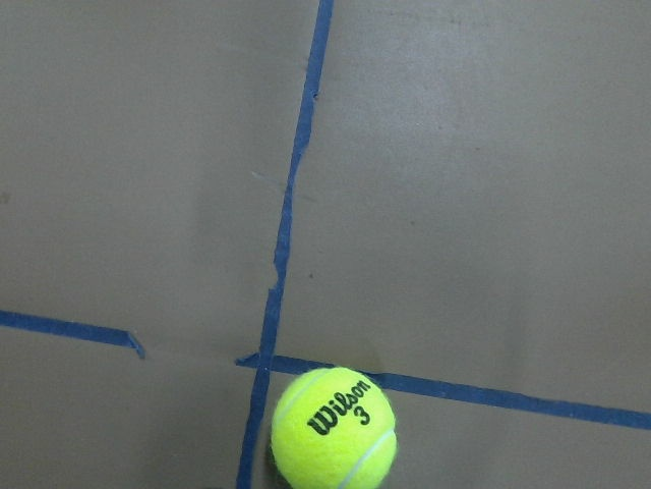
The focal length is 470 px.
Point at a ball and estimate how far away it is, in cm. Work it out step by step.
Location: (333, 423)
Edges: (272, 427), (394, 427)
Apparent size = 394 − 272 = 122 px
Real size ≈ 6.4 cm
Depth = focal length × real size ÷ apparent size = 470 × 6.4 ÷ 122 = 24.7 cm
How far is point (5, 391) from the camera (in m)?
0.303
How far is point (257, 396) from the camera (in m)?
0.298
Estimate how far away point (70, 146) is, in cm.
32.3
